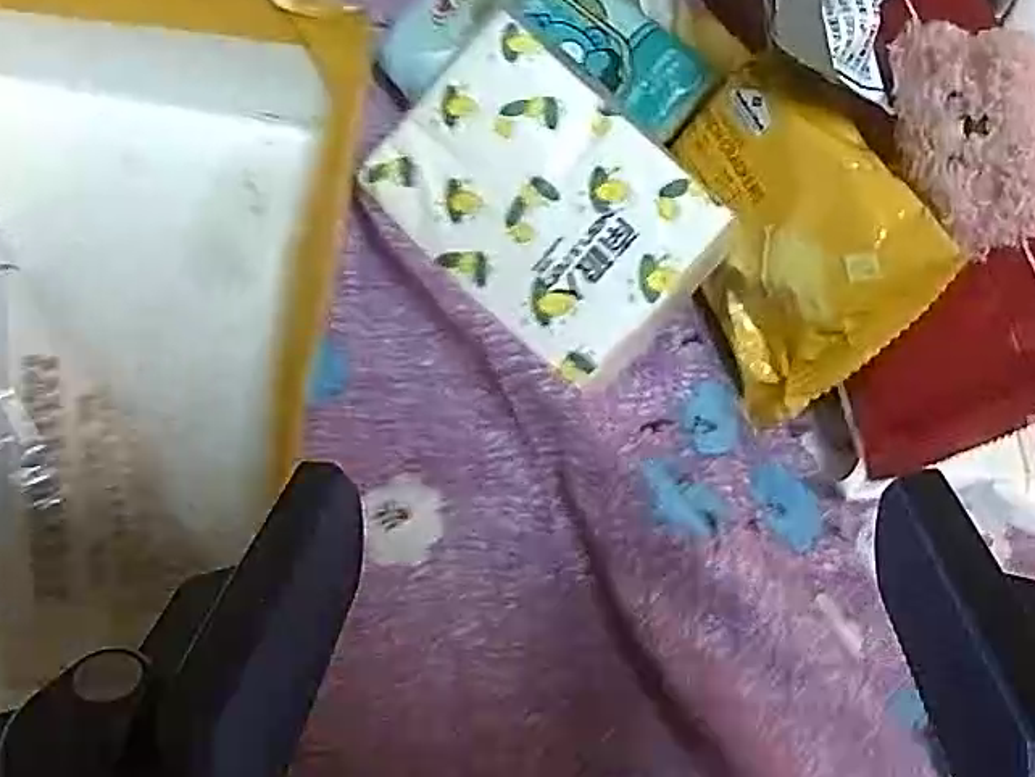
From where the picture was taken, the pink plush toy @ [990, 129] is about 0.20 m away.
To grasp the yellow cracker packet, the gripper must open about 0.07 m.
The distance between the lens and the yellow cracker packet is 0.21 m.
